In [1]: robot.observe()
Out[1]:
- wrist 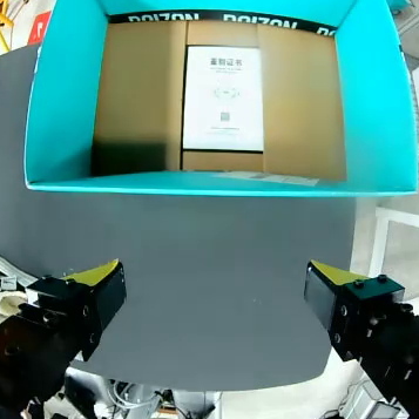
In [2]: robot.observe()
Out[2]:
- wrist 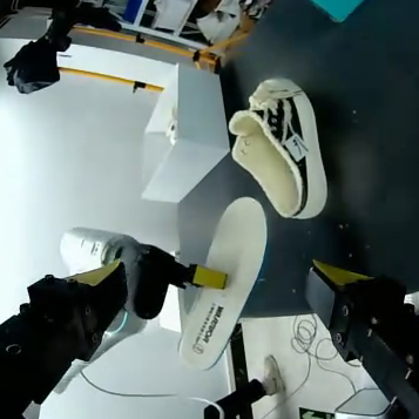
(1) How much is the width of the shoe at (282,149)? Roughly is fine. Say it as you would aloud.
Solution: one hundred thirty-four millimetres
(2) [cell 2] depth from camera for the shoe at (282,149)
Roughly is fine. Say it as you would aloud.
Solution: three hundred twenty-six millimetres
